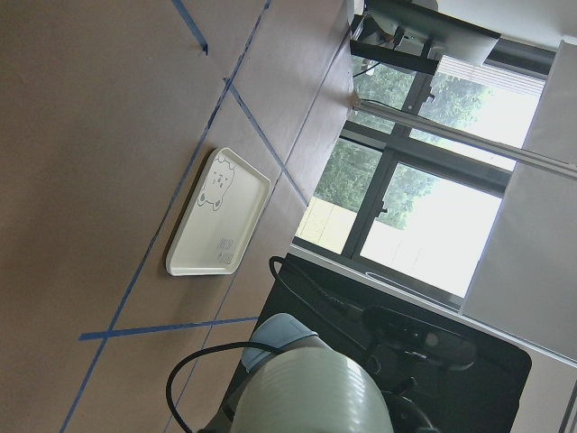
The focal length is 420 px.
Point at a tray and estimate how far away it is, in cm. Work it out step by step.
Pixel: (229, 198)
Edges: (196, 274), (245, 161)
Size in the image = √((245 − 196)² + (274 − 161)²) = 123 px
Physical size ≈ 22.3 cm
Distance from the camera = focal length × physical size ÷ size in the image = 420 × 22.3 ÷ 123 = 76.1 cm
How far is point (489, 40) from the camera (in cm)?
91.4
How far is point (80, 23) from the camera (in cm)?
35.5
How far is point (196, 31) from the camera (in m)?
0.51
